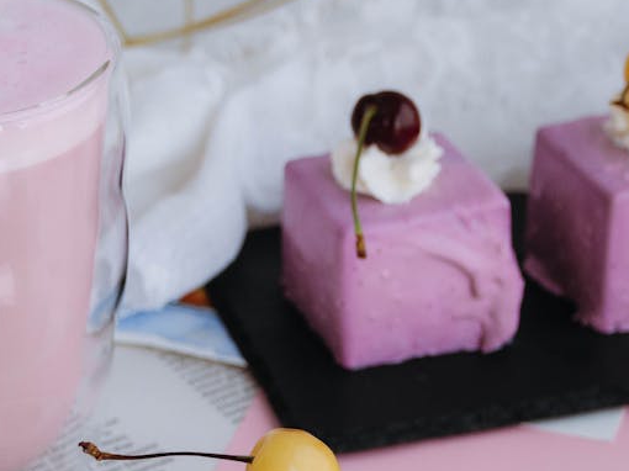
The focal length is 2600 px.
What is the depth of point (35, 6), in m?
0.62
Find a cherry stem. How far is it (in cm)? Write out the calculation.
Location: (142, 456)
Endpoints: (83, 451), (250, 458)
Size in pixels = sqrt((250 - 83)^2 + (458 - 451)^2) = 167 px
True size: about 3.6 cm
Depth = focal length * true size / size in pixels = 2600 * 3.6 / 167 = 56.0 cm
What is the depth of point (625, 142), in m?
0.71
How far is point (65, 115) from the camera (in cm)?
58.9
